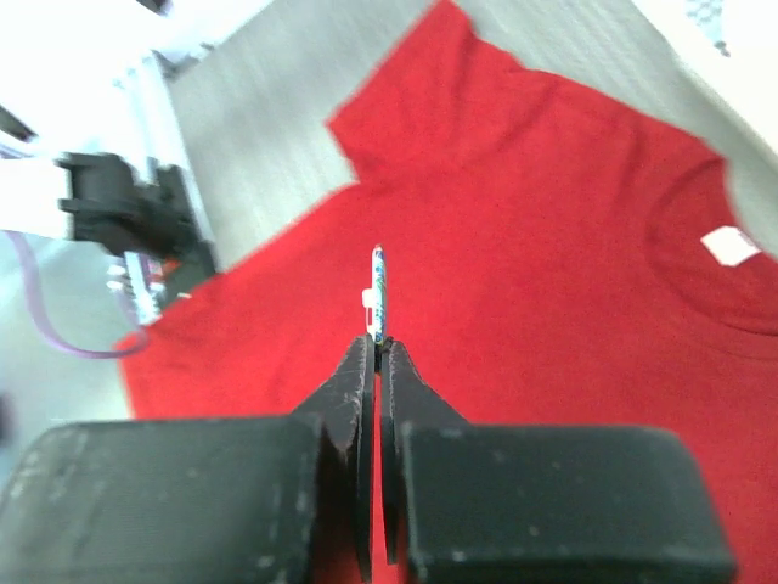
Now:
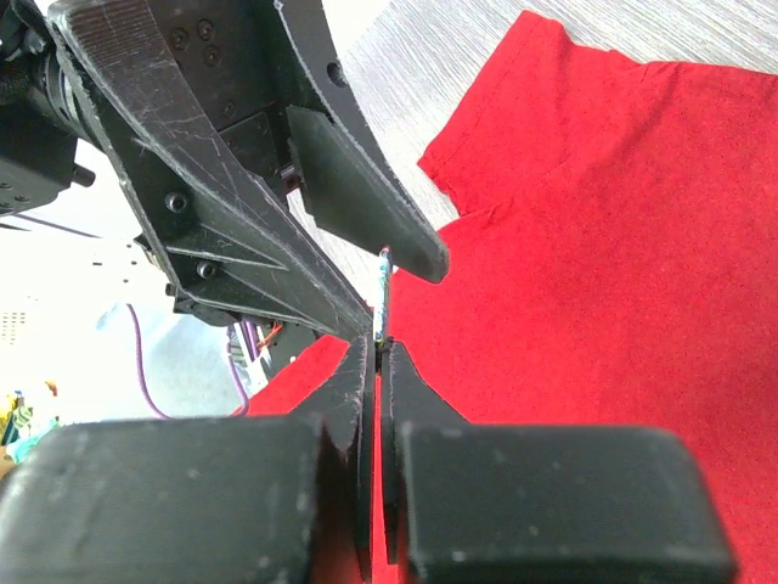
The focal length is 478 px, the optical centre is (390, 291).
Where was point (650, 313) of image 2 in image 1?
[499, 288]
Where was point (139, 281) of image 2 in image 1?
[24, 200]
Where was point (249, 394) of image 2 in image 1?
[139, 325]
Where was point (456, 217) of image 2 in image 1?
[353, 181]
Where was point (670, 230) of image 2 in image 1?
[525, 220]
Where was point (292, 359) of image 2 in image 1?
[182, 295]
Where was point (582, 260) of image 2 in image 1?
[453, 236]
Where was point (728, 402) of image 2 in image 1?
[542, 366]
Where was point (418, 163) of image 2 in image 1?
[327, 124]
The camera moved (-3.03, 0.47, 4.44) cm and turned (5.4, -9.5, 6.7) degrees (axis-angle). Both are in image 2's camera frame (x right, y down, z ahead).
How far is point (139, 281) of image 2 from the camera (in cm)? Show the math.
In image 1: (24, 200)
Lens distortion: small
With the camera's turn undone = (24, 200) rotated by (-5.4, 9.5, -6.7) degrees = (134, 287)
Disparity in y = 287 - 281 = 6 px, too small to triangulate
Estimated depth ≈ 43.8 cm
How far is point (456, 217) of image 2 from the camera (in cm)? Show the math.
In image 1: (353, 181)
Lens distortion: small
With the camera's turn undone = (353, 181) rotated by (-5.4, 9.5, -6.7) degrees = (422, 228)
Disparity in x = 422 - 456 = -34 px
Pixels from centre = 422 - 390 = 32 px
Depth = (focal length × move right - pixels from centre × move ahead) / disparity = (478 × (-3.03) - 32 × 4.44) / (-34) = (-1448.34 - 142.08) / (-34) = -1590.42 / (-34) = 46.8 cm
